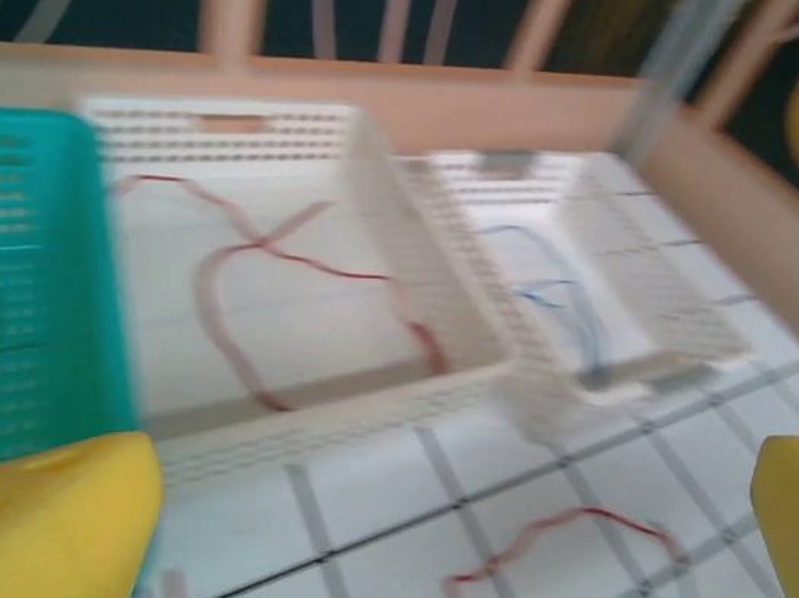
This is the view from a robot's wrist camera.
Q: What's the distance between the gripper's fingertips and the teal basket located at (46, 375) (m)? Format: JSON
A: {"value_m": 0.400}
